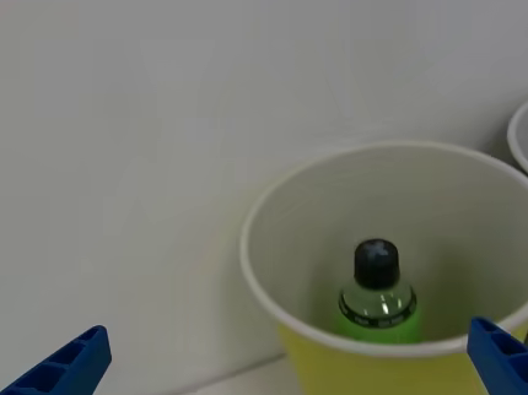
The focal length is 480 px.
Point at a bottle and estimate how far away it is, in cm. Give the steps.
Position in the image: (377, 301)
Edges: (341, 290), (413, 290)
Size in the image = 413 - 341 = 72 px
Real size ≈ 5.3 cm
Depth = focal length * real size / size in the image = 480 * 5.3 / 72 = 35.3 cm
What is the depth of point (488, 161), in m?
0.362
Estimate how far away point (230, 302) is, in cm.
45.9
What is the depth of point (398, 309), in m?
0.351
